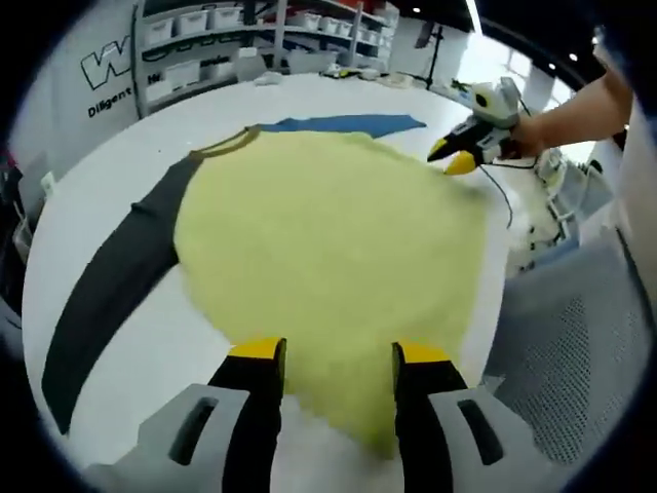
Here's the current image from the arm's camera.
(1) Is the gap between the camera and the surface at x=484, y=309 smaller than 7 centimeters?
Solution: no
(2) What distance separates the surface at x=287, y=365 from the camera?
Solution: 12.9 centimeters
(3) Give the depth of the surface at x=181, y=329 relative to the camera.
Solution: 13.0 centimeters
